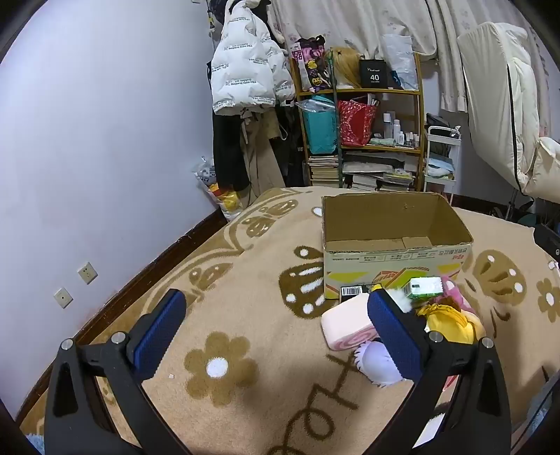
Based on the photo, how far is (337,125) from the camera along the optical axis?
1.023 meters

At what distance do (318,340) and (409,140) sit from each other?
117.6 centimetres

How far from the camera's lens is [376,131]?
1116 millimetres

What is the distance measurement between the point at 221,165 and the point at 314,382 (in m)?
1.139

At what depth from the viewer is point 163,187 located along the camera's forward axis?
3.580 feet

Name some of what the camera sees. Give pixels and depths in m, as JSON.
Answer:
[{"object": "wooden shelf", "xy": [385, 148], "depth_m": 1.005}, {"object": "green packet", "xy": [425, 287], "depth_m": 0.234}, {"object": "purple-hatted doll", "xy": [376, 362], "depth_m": 0.200}, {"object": "pink roll-shaped cushion", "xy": [346, 325], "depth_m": 0.244}, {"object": "yellow plush", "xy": [449, 325], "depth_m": 0.193}]

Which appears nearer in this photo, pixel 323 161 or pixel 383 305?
pixel 383 305

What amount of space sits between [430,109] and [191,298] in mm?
1516

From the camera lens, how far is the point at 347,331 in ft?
0.780

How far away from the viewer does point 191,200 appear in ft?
4.147

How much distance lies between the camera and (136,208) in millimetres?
975

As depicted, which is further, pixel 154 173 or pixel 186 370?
pixel 154 173

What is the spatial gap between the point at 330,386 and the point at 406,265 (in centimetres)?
19.4

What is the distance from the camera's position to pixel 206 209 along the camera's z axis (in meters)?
1.384

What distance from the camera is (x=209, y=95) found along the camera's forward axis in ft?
3.863

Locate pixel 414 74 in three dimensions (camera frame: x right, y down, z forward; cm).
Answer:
(68.8, -77.3, 70.3)

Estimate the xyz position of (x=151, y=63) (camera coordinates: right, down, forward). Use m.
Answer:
(-0.705, -0.927, 0.790)

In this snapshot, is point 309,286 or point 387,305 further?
point 309,286
